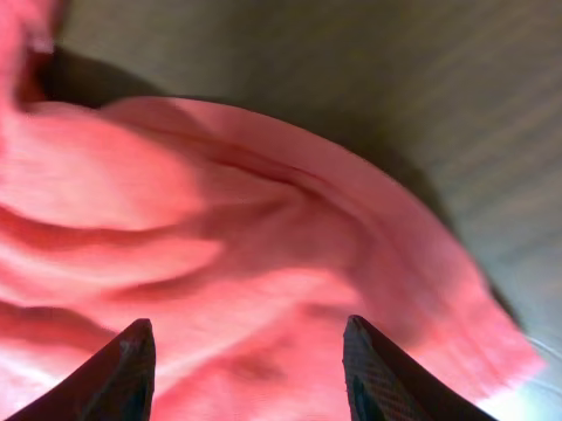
pixel 21,247 camera depth = 0.14 m
pixel 241,305 distance from lens = 0.13 m
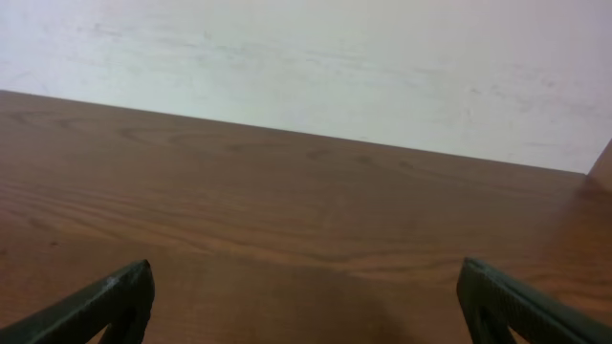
pixel 85,61 camera depth = 0.59 m
pixel 574,262 distance from lens = 0.38 m
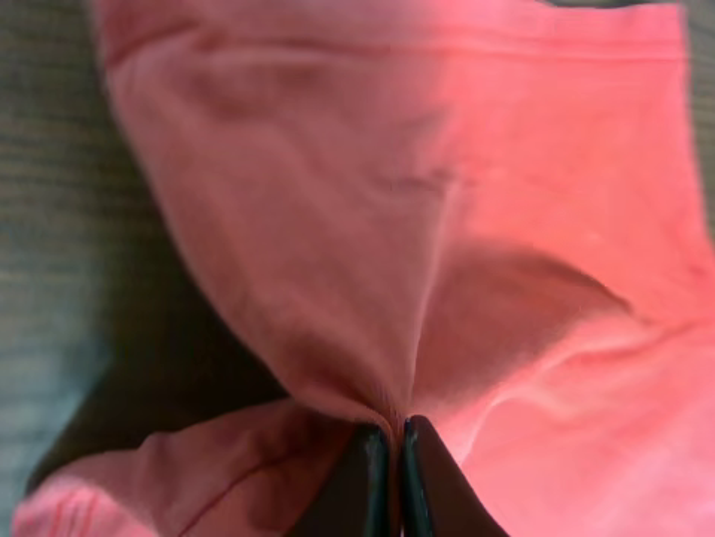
pixel 124,258 camera depth = 0.13 m
pixel 566,342 distance from lens = 0.16 m
